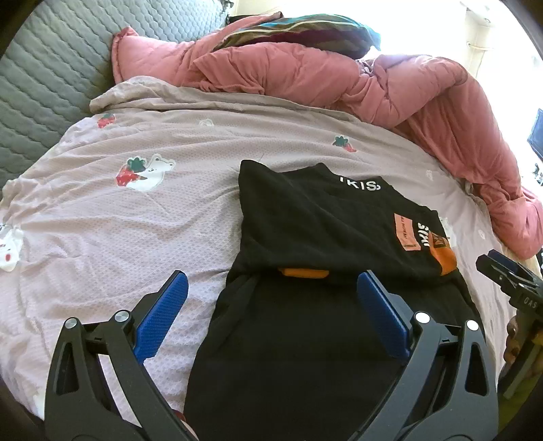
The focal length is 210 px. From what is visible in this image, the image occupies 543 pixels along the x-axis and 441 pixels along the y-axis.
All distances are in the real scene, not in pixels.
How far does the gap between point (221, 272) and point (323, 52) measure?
61.4 centimetres

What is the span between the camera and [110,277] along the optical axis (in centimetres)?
16.0

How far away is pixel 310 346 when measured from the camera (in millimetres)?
146

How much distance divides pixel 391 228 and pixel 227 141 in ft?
1.00

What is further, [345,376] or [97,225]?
[97,225]

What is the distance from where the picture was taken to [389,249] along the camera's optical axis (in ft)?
0.80

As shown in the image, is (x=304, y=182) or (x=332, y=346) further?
(x=304, y=182)

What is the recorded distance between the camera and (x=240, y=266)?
19.6 cm

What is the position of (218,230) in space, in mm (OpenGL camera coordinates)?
(-61, -16, -239)

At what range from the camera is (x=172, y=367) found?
0.391ft

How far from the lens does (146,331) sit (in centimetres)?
6.3

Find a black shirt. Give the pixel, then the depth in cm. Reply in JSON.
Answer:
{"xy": [322, 220], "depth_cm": 24.2}

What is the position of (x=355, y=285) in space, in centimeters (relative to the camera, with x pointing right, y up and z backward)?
(9.3, -7.5, -20.7)

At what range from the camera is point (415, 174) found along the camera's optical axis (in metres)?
0.44

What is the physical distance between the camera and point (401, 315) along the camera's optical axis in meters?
0.07

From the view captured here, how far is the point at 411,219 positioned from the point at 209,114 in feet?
1.53

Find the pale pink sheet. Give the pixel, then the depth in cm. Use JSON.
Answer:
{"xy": [118, 238], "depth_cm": 19.4}

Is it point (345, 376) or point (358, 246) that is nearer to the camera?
point (345, 376)

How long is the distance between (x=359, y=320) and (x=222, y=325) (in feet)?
0.42
